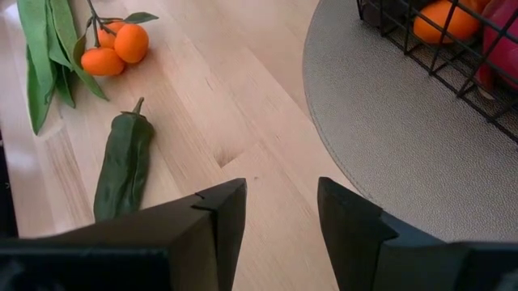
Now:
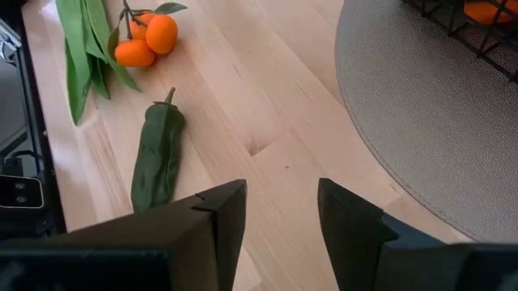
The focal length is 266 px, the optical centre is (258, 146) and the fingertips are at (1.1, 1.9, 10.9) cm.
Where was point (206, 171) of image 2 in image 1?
[175, 183]
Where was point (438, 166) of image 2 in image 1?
[396, 177]
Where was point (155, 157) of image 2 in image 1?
[121, 168]
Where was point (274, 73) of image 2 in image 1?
[245, 86]
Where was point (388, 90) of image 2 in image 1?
[351, 103]
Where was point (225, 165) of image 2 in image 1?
[194, 176]
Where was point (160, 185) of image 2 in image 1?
[126, 197]
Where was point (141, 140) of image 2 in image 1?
[106, 150]
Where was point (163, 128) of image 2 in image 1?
[131, 139]
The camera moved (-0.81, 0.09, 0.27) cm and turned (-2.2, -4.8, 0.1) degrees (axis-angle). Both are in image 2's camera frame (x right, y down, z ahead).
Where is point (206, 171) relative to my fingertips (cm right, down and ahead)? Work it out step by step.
Same point in image 1: (175, 183)
Lens distortion: small
Without the rotation = (175, 183) rotated by (2.2, 4.8, -0.1) degrees = (199, 172)
Parallax in x = 199 - 206 = -7 px, too small to triangulate
Depth: about 27.0 cm
Right of the camera = (x - centre x) * depth / focal length = (206 - 258) * 27.0 / 266 = -5.3 cm
Down from the camera = (y - centre y) * depth / focal length = (171 - 146) * 27.0 / 266 = 2.5 cm
From the fingertips = (right, down, depth) - fingertips = (-5.3, 2.5, 27.0) - (1.1, 1.9, 10.9) = (-6.4, 0.6, 16.1) cm
Between the fingers? no
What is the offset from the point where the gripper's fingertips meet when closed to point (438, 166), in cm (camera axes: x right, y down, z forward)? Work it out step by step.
Same point in image 1: (396, 177)
Lens distortion: small
Without the rotation = (396, 177) rotated by (2.2, 4.8, -0.1) degrees = (425, 168)
Parallax in x = 425 - 438 = -13 px
Pixels from centre = 425 - 258 = 167 px
Depth = (focal length * move right - pixels from centre * move ahead) / parallax = (266 * (-0.81) - 167 * 0.27) / (-13) = (-215.46 - 45.09) / (-13) = -260.55 / (-13) = 20.0 cm
Right of the camera = (x - centre x) * depth / focal length = (438 - 258) * 20.0 / 266 = 13.5 cm
Down from the camera = (y - centre y) * depth / focal length = (166 - 146) * 20.0 / 266 = 1.5 cm
From the fingertips = (right, down, depth) - fingertips = (13.5, 1.5, 20.0) - (1.1, 1.9, 10.9) = (12.4, -0.4, 9.1) cm
Between the fingers? no
